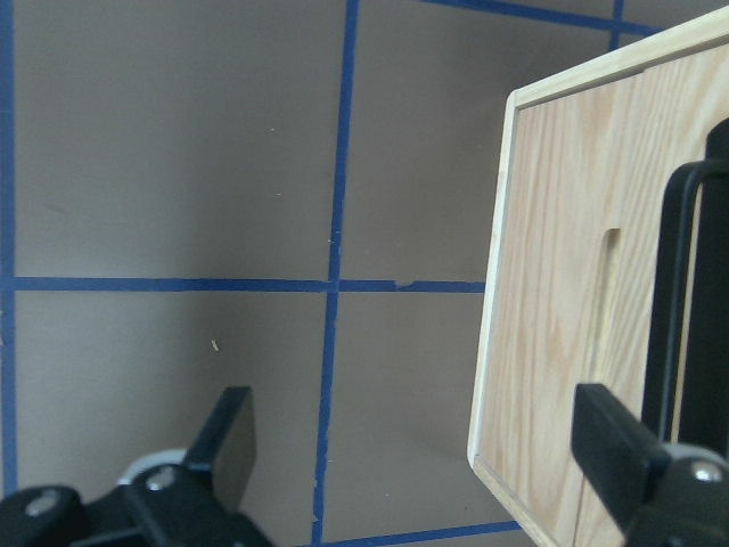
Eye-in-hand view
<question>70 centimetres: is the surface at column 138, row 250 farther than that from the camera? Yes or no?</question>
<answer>no</answer>
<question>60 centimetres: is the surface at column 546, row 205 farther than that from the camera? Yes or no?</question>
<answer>no</answer>
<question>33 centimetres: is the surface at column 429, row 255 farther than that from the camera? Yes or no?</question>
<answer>yes</answer>
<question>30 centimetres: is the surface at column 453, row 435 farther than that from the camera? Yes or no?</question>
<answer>yes</answer>
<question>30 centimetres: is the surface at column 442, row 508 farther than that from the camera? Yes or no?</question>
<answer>yes</answer>
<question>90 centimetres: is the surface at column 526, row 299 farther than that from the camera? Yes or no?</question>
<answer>no</answer>
